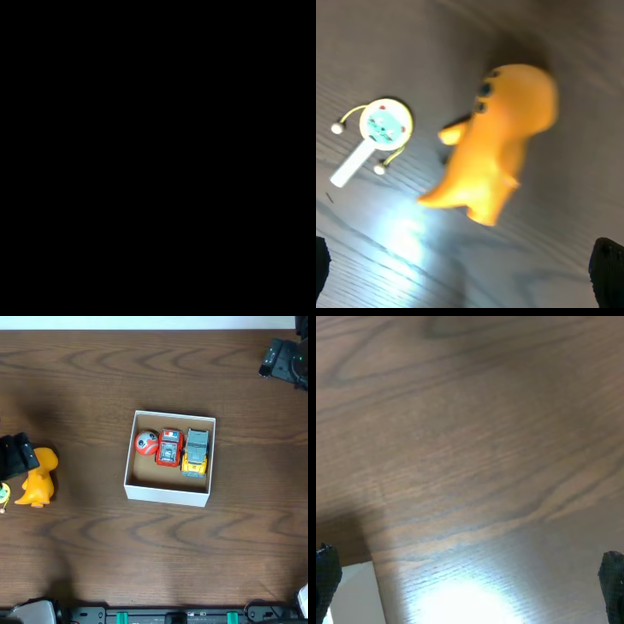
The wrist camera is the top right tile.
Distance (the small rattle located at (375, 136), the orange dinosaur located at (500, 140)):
12.6 cm
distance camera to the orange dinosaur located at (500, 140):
22.1 cm
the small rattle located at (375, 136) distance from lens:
26.9 cm
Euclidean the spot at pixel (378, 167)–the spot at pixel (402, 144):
3.4 cm
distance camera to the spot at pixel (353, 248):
29.3 cm
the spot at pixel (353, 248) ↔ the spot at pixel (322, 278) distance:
22.3 cm
